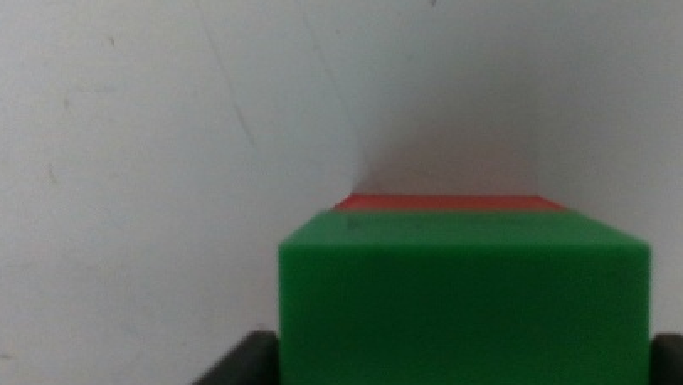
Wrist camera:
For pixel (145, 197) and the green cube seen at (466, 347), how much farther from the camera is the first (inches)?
About 3.5 inches.
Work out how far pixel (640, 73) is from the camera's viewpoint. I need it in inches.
About 7.3 inches.
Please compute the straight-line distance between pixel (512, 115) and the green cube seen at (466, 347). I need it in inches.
About 3.8 inches.
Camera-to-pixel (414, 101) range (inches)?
About 7.4 inches.
